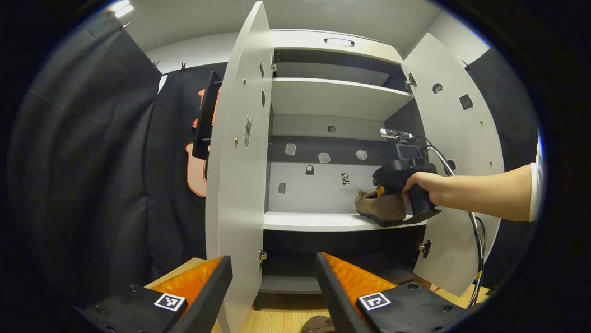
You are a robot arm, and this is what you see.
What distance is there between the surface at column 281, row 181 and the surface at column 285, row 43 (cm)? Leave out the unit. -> 62.8
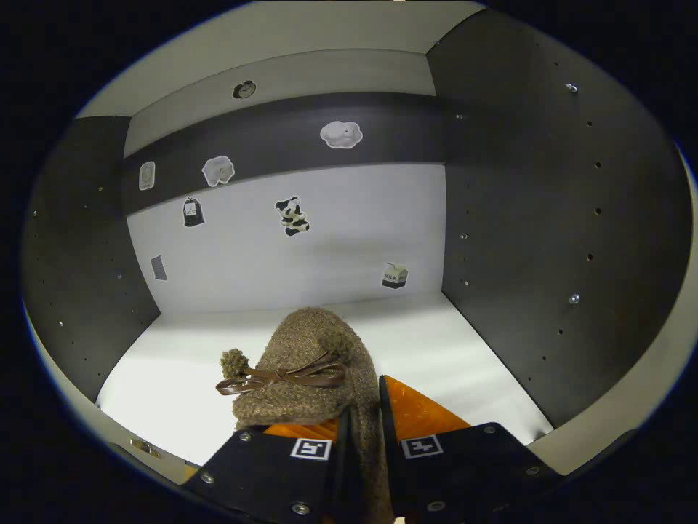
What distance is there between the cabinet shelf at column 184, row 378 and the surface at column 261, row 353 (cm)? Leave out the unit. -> 11.4
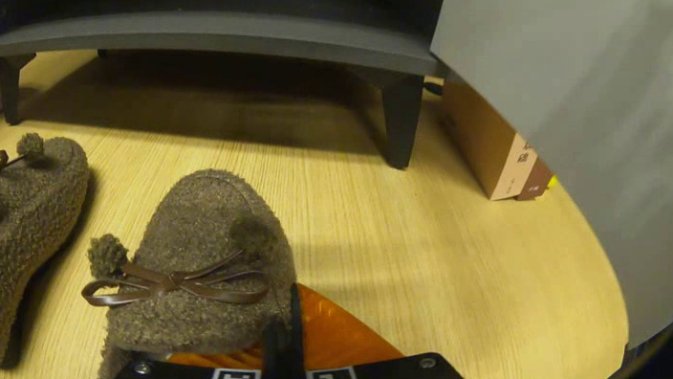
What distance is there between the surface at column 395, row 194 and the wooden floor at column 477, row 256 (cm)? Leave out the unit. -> 9.9
